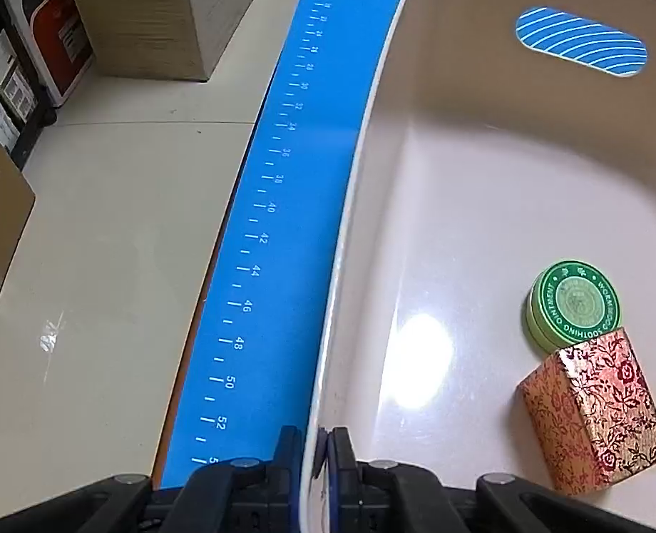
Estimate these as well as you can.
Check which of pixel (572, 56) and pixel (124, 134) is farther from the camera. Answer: Pixel (124, 134).
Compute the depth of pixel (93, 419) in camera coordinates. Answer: Approx. 64.8 centimetres.
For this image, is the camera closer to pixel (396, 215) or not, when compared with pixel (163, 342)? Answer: Yes.
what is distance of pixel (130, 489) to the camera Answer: Approx. 8.0 centimetres.
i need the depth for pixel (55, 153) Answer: Approx. 87.9 centimetres.
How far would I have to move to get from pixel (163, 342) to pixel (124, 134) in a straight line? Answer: Approx. 42.1 centimetres.
